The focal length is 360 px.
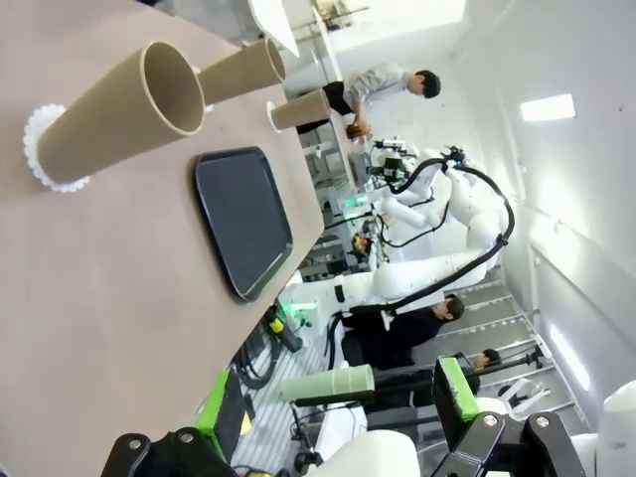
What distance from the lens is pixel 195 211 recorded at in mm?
531

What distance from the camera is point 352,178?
8.095ft

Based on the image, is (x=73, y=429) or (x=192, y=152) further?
(x=192, y=152)

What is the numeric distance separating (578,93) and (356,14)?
307.3 cm

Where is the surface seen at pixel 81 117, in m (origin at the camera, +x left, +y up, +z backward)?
(0.191, 0.103, -0.238)

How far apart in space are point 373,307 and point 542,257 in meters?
3.476

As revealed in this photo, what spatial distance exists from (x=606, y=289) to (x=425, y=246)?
1677 millimetres

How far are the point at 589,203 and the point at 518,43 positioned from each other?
1696 mm

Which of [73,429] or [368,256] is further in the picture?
[368,256]

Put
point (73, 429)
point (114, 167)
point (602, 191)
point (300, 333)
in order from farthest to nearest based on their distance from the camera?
1. point (602, 191)
2. point (300, 333)
3. point (114, 167)
4. point (73, 429)

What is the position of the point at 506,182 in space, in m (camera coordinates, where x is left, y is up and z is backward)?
(-2.487, 0.818, -4.297)

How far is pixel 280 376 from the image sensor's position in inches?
38.70

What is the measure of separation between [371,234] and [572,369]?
257.0 cm

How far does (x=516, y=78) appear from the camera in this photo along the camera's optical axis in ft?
10.206

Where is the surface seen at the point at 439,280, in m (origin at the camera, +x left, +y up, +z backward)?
(-0.360, -0.107, -1.026)

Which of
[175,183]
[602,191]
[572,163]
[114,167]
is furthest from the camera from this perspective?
[572,163]

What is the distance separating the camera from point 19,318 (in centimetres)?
22.2

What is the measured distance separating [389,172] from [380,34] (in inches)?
124.97

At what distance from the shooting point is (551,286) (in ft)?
11.443

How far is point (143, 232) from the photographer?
408mm

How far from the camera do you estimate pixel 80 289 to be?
0.298 meters

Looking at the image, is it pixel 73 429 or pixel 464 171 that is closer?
pixel 73 429

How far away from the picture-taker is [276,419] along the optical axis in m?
0.882
